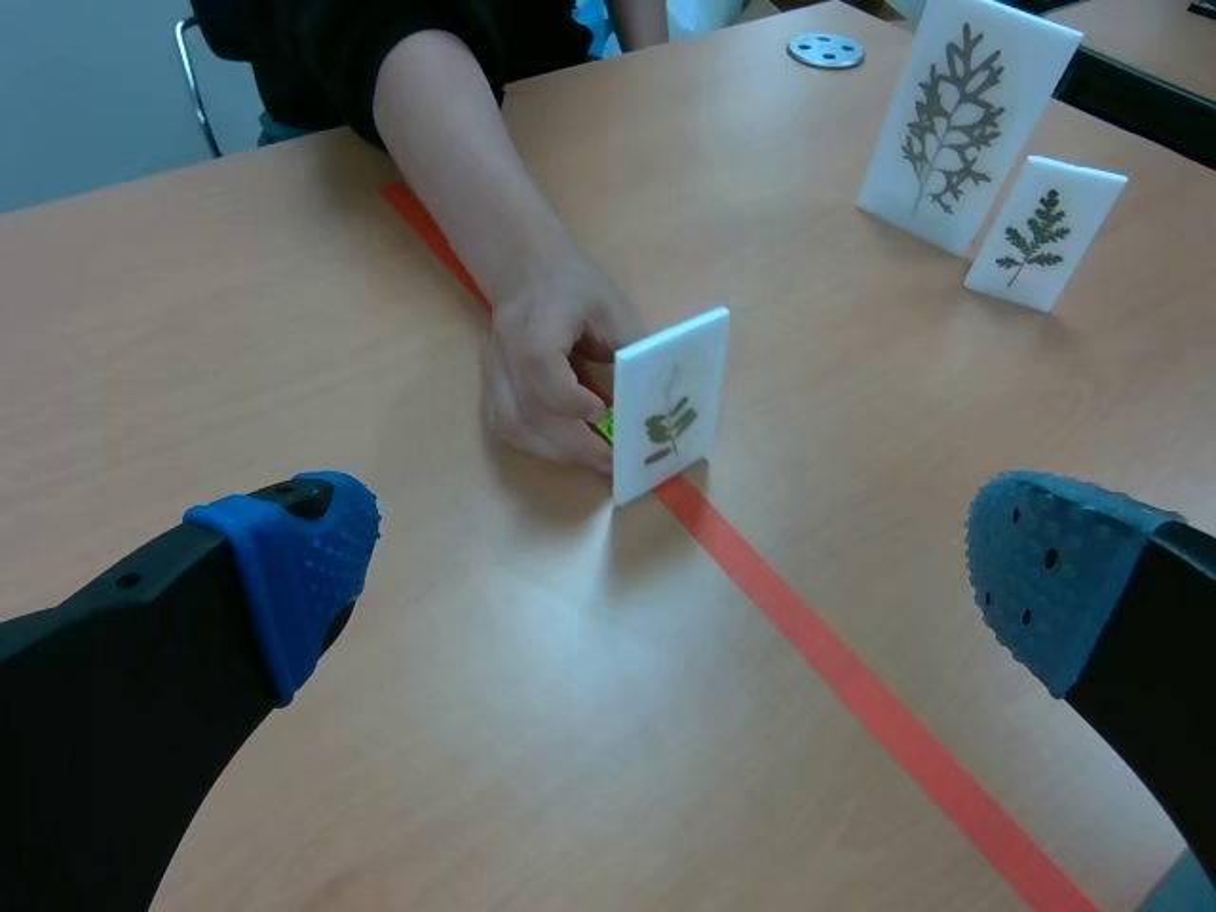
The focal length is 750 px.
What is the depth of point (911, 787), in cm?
29.5
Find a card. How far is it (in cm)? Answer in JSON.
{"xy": [669, 405], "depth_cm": 34.2}
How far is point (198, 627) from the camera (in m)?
0.08
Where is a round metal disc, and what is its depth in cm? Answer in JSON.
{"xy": [825, 52], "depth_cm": 73.1}
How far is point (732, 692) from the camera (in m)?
0.32
